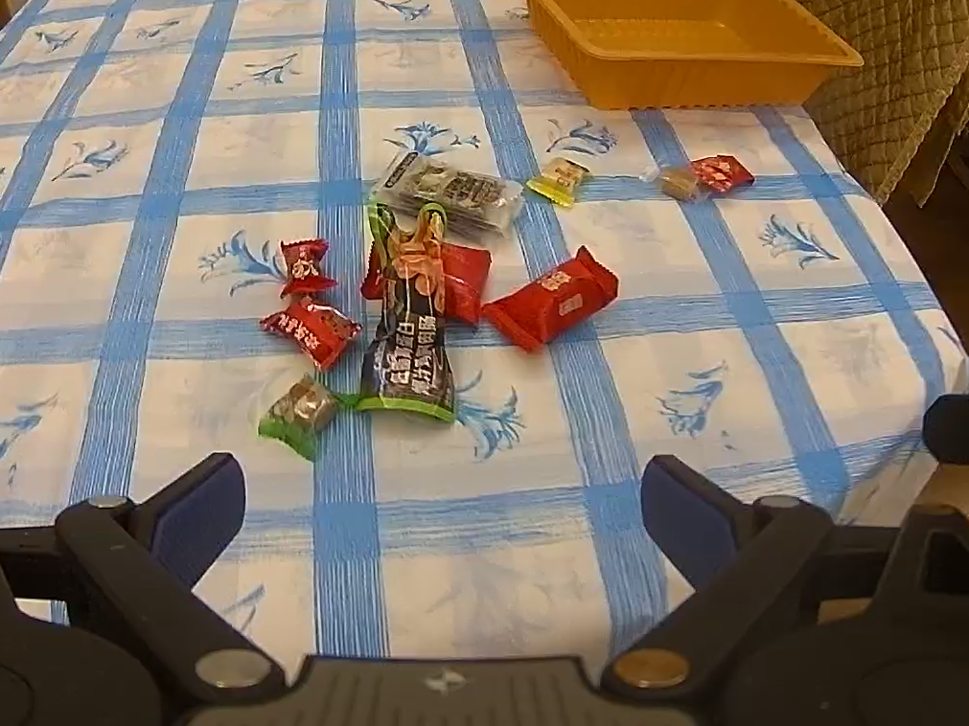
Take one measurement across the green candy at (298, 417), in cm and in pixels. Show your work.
Physical span ≈ 3.5 cm
Endpoints: (284, 445), (317, 380)
Span in the image = √((317 - 284)² + (445 - 380)²) = 73 px
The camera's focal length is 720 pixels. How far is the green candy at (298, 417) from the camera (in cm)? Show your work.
Distance = focal length × physical span / span in the image = 720 × 3.5 / 73 = 34.5 cm
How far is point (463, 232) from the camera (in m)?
0.436
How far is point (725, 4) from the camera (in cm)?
67.6
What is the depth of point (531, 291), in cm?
37.9
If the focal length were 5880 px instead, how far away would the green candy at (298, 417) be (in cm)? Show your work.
Distance = focal length × physical span / span in the image = 5880 × 3.5 / 73 = 281.9 cm
